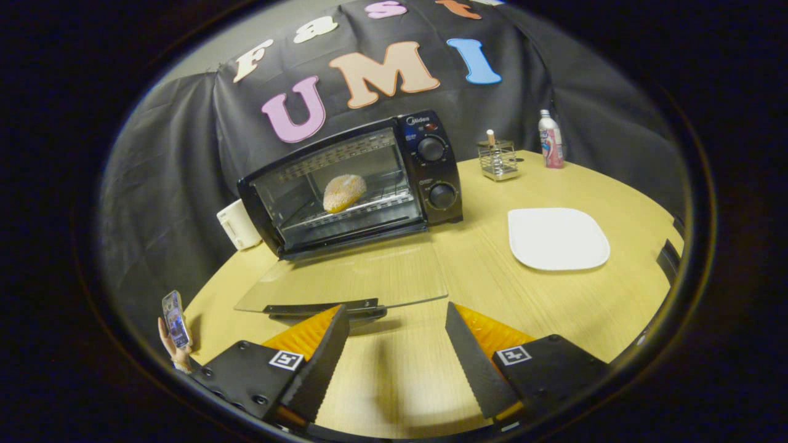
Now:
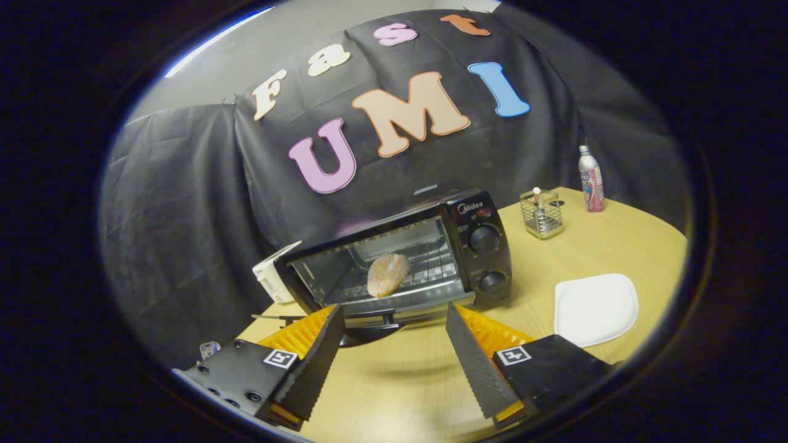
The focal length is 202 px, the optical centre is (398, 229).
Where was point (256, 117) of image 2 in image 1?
[235, 79]
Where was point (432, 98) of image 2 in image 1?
[406, 61]
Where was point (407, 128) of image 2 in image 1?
[378, 85]
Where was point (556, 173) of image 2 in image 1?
[519, 137]
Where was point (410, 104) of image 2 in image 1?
[384, 66]
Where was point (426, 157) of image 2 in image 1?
[394, 111]
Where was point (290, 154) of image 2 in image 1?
[263, 108]
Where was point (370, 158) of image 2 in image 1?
[339, 110]
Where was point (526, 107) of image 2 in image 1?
[497, 78]
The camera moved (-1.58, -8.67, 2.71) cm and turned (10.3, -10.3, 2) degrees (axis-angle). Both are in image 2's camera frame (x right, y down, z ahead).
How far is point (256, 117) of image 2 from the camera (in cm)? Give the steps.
Match in image 1: (235, 79)
Lens distortion: too large to triangulate
Depth by eye ≈ 71.7 cm
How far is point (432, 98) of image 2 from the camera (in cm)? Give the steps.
Match in image 1: (406, 61)
Lens distortion: too large to triangulate
Depth by eye ≈ 55.7 cm
